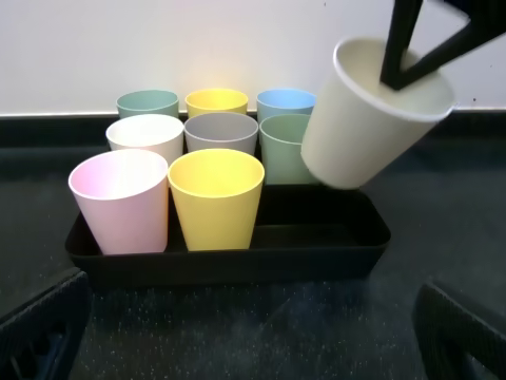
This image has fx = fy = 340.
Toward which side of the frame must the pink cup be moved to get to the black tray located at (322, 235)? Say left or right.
right
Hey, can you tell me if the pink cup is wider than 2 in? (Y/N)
Y
